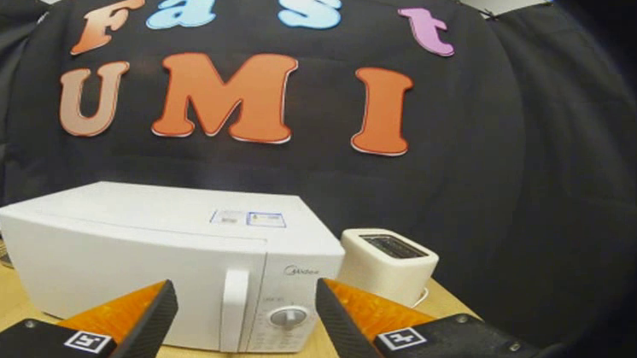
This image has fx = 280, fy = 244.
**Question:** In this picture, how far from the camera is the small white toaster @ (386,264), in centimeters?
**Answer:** The small white toaster @ (386,264) sits about 40.1 centimeters away.

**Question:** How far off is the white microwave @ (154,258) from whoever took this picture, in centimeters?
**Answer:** That's 21.7 centimeters.

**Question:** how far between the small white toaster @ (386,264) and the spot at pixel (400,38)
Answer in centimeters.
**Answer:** Somewhere around 72.8 centimeters.

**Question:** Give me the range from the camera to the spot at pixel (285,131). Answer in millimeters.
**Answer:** The depth is 693 millimeters.

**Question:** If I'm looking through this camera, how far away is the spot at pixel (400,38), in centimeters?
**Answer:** Maybe 73.2 centimeters.

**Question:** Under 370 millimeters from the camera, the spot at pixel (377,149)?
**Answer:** nope

